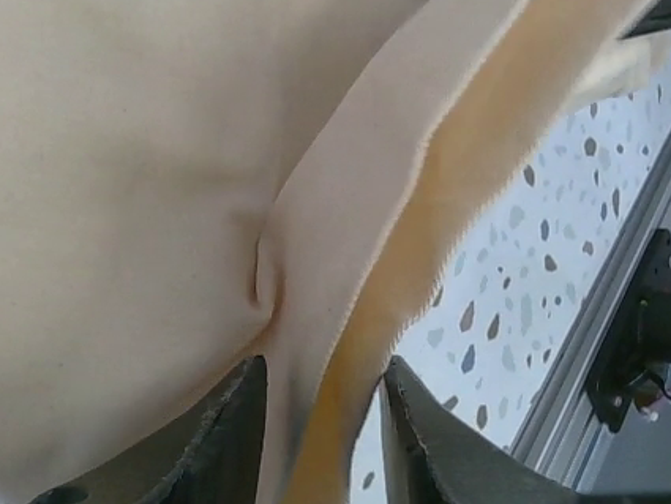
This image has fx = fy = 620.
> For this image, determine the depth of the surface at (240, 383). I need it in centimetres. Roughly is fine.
around 12cm
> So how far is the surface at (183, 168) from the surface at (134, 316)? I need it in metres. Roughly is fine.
around 0.04m
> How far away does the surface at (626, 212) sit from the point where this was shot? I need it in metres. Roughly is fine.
around 0.54m
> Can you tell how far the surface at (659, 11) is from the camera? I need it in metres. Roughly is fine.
around 0.17m
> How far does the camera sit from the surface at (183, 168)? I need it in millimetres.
around 170mm
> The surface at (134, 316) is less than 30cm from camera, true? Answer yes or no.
yes
